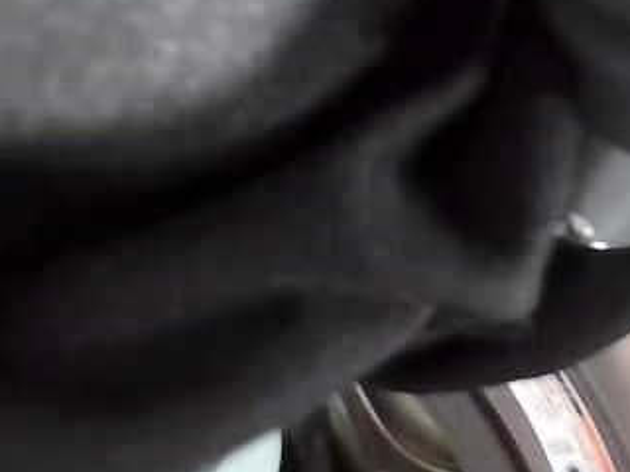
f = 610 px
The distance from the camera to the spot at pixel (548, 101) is 7.5 centimetres.
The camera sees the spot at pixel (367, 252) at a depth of 7.0 centimetres.
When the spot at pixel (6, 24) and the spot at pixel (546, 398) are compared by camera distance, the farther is the spot at pixel (546, 398).
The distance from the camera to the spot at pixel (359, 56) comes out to 6.7 centimetres.
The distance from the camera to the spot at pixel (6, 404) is 6.3 centimetres.
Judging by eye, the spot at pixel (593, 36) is 6.7 centimetres from the camera.
